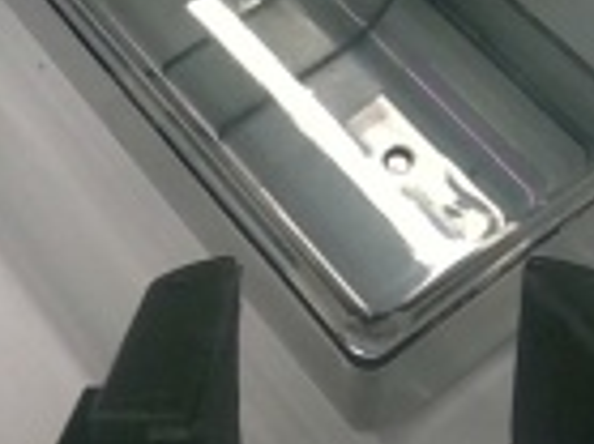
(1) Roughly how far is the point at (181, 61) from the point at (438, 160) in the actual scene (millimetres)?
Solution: 51mm.
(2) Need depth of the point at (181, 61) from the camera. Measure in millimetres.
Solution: 175mm.
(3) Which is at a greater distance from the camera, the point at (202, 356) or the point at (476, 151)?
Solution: The point at (476, 151).
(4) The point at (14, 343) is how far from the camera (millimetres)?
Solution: 153mm.
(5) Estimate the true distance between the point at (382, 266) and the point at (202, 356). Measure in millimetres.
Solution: 80mm.
